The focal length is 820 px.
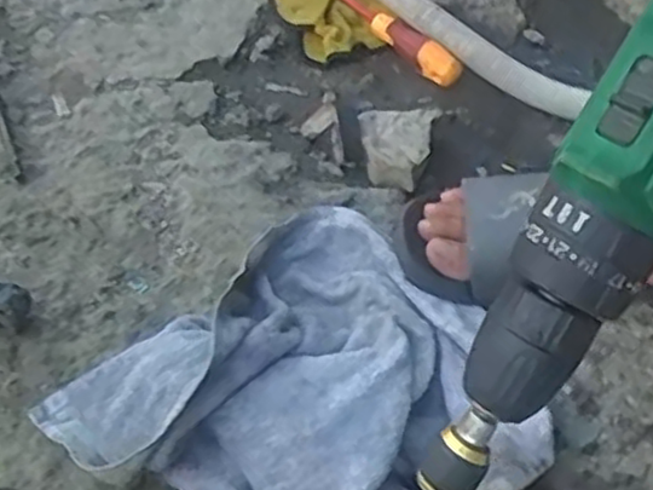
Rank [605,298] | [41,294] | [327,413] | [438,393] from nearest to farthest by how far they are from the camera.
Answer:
[605,298] → [327,413] → [438,393] → [41,294]

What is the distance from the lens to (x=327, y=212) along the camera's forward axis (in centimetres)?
67.2

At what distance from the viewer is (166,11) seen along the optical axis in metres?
0.885

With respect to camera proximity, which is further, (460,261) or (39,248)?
(39,248)

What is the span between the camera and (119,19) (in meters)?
0.878

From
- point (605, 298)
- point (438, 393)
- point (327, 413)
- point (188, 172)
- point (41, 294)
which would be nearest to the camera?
point (605, 298)

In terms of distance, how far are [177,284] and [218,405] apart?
173 mm

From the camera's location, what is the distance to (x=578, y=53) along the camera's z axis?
2.978 feet

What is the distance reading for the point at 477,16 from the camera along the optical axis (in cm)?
92.9

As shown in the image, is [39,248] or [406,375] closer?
[406,375]

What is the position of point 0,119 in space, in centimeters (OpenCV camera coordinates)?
(-30.4, -11.7, 77.1)

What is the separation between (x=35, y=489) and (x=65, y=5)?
54.7 cm

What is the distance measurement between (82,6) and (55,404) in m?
0.490

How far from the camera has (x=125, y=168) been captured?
0.747m

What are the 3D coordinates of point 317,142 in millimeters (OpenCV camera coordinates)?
(-9, -99, 792)

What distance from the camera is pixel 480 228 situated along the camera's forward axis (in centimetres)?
63.7

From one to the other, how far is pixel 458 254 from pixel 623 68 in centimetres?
37.4

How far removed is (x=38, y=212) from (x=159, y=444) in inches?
11.97

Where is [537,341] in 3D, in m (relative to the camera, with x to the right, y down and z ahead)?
(0.073, 0.034, 0.281)

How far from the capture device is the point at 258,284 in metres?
0.616

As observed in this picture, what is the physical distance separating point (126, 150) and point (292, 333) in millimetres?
284

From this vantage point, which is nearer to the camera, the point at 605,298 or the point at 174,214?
the point at 605,298

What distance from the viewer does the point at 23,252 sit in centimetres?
69.2
